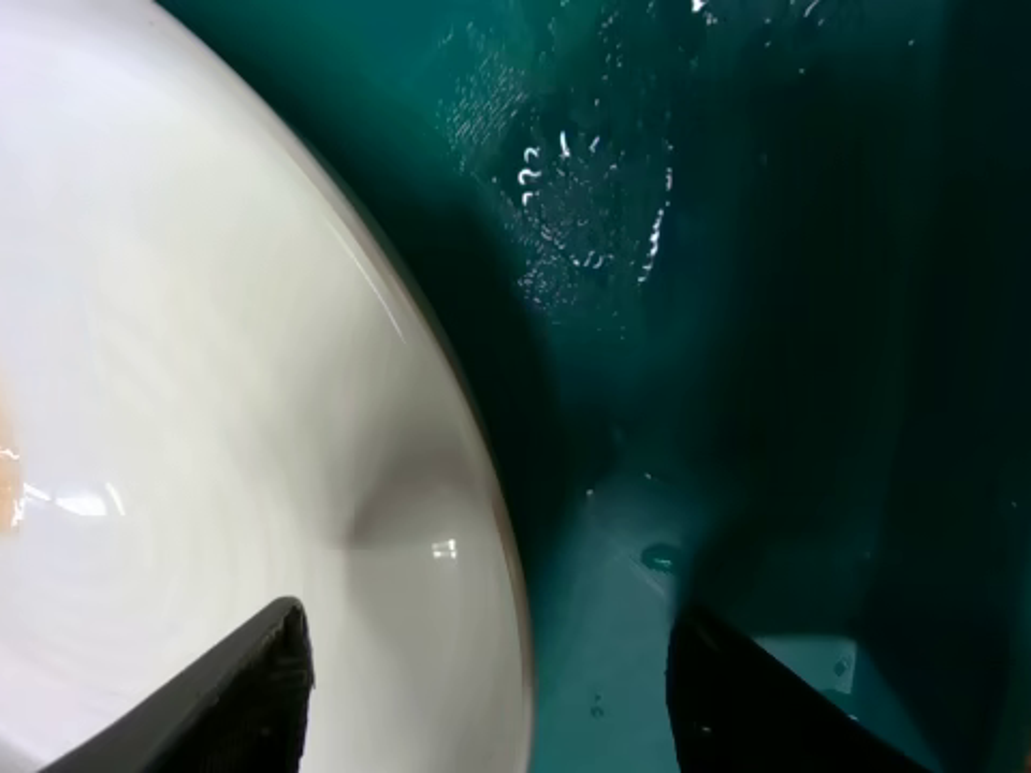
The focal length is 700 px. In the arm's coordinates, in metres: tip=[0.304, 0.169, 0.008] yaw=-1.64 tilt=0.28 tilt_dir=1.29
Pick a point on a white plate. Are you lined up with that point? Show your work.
White plate: at (127, 366)
Spot straight below the gripper: (506, 587)
Gap right in the picture ~ -0.064 m
Gap up in the picture ~ 0.029 m
Picture right, in the arm's axes = (cos(yaw), sin(yaw)) = (cos(-1.64), sin(-1.64)) = (-0.069, -0.998)
Picture up, in the arm's axes = (-sin(yaw), cos(yaw)) = (0.998, -0.069)
Move = gap right * picture right + gap up * picture up = -0.064 * (-0.069, -0.998) + 0.029 * (0.998, -0.069) = (0.033, 0.062) m
Target = tip + move = (0.304, 0.169) + (0.033, 0.062) = (0.337, 0.231) m
Length of the move = sqrt(0.033**2 + 0.062**2) = 0.070 m
Lined up (within 0.02 m)? 0.070 >= 0.02, so no
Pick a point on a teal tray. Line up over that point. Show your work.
Teal tray: at (772, 222)
Spot straight below the gripper: (506, 587)
Gap right in the picture ~ 0.030 m
Gap up in the picture ~ 0.055 m
Picture right, in the arm's axes = (cos(yaw), sin(yaw)) = (cos(-1.64), sin(-1.64)) = (-0.069, -0.998)
Picture up, in the arm's axes = (-sin(yaw), cos(yaw)) = (0.998, -0.069)
Move = gap right * picture right + gap up * picture up = 0.030 * (-0.069, -0.998) + 0.055 * (0.998, -0.069) = (0.053, -0.034) m
Target = tip + move = (0.304, 0.169) + (0.053, -0.034) = (0.357, 0.135) m
Length of the move = sqrt(0.053**2 + (-0.034)**2) = 0.063 m
Lined up to begin with (within 0.02 m)? 0.063 >= 0.02, so no
